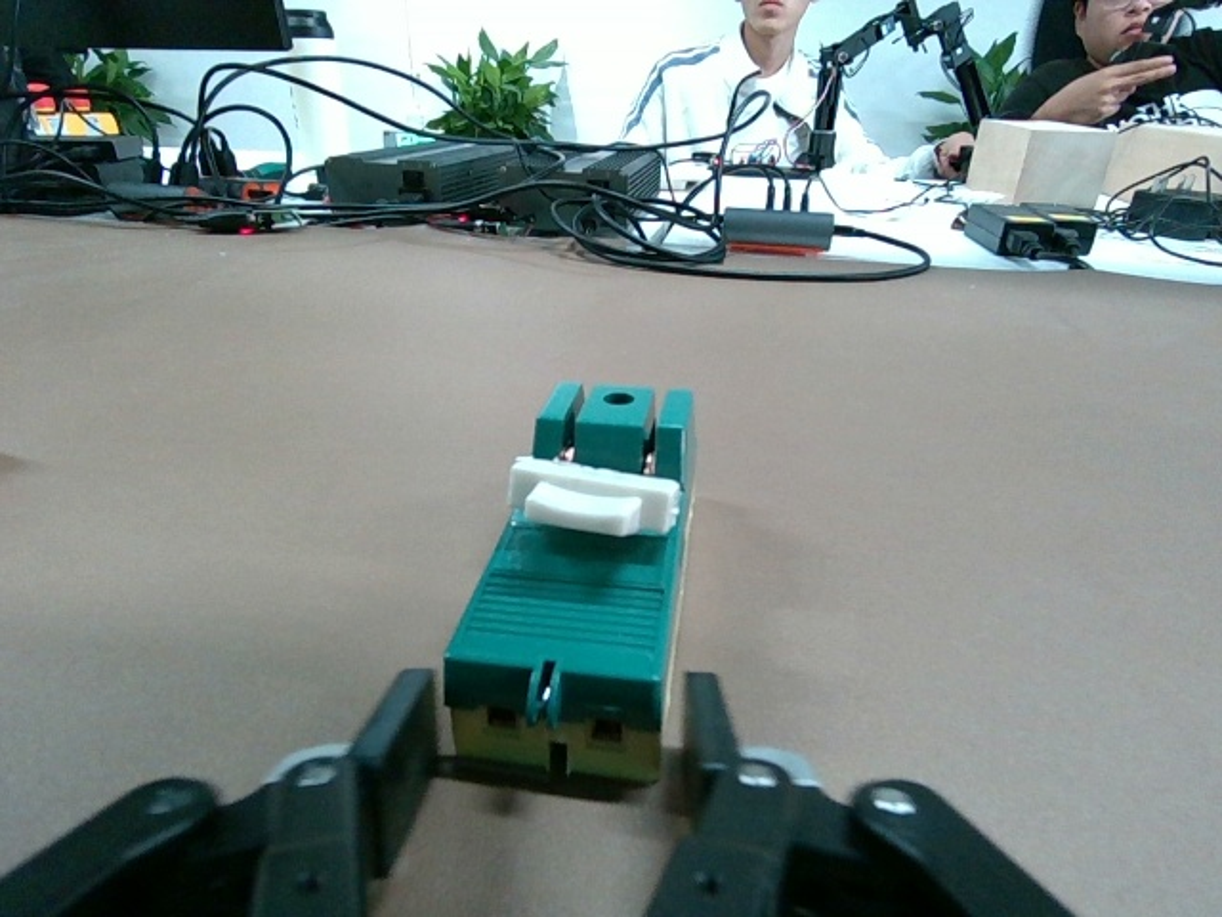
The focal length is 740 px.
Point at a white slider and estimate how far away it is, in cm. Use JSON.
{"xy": [583, 497], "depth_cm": 16.3}
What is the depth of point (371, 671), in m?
0.180
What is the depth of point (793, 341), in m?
0.409
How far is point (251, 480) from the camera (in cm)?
26.1
